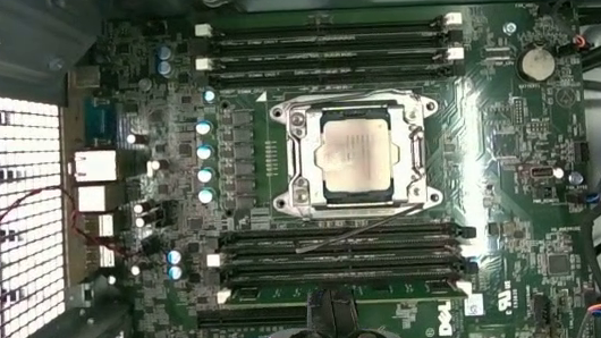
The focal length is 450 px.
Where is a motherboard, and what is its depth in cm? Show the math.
Position in the image: (391, 154)
Endpoints: (126, 202), (585, 194)
Size in pixels = √((585 − 126)² + (202 − 194)²) = 459 px
Actual size ≈ 28.2 cm
Distance from the camera = focal length × actual size / size in pixels = 450 × 28.2 / 459 = 27.6 cm
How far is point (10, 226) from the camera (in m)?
0.20
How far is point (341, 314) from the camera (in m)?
0.13
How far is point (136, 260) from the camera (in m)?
0.28
